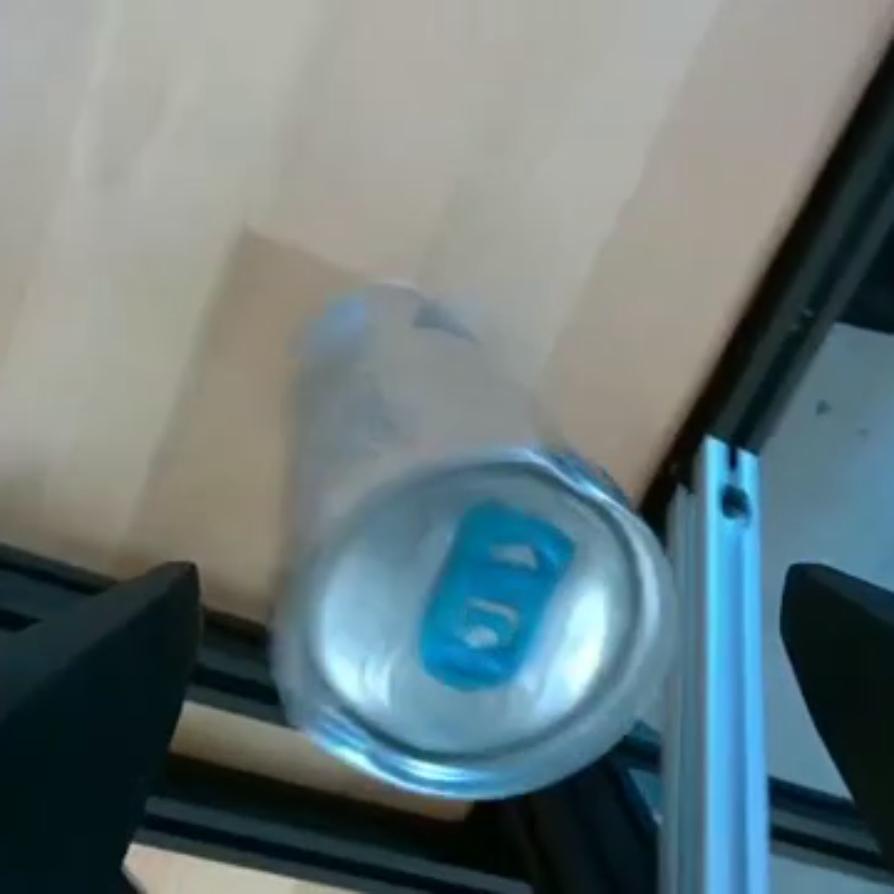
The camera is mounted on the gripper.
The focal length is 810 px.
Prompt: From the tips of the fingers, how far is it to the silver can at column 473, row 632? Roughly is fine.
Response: I estimate 6 mm.

